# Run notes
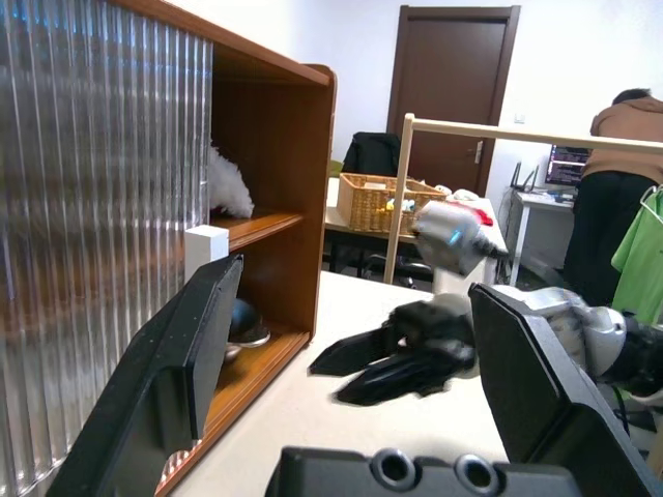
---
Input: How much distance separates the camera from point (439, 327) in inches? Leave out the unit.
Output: 10.8
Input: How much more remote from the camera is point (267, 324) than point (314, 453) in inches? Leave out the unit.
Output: 17.1
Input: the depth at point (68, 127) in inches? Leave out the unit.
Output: 6.2
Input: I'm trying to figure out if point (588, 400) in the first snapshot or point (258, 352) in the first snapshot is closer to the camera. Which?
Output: point (588, 400) in the first snapshot
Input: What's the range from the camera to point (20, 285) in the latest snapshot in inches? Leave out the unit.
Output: 6.0
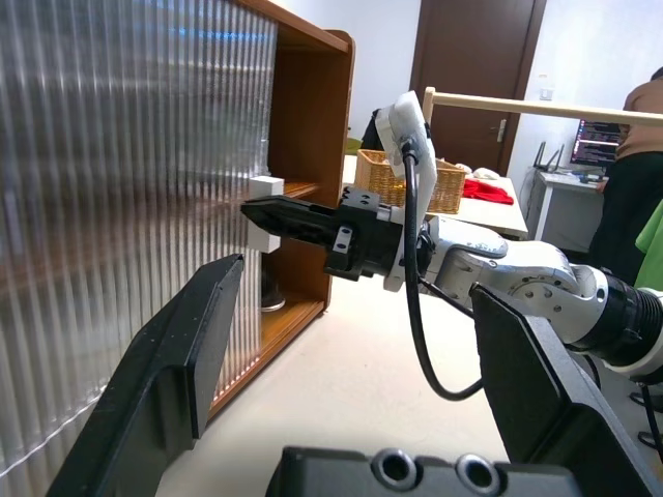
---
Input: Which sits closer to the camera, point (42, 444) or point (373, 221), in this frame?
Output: point (42, 444)
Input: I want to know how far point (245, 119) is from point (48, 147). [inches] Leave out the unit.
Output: 5.3
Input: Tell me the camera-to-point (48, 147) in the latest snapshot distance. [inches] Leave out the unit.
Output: 6.0
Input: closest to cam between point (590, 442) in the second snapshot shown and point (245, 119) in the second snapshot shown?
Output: point (590, 442) in the second snapshot shown
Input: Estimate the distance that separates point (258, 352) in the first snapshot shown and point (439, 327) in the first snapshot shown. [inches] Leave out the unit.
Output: 8.9
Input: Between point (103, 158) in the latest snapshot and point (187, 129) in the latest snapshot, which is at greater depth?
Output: point (187, 129) in the latest snapshot
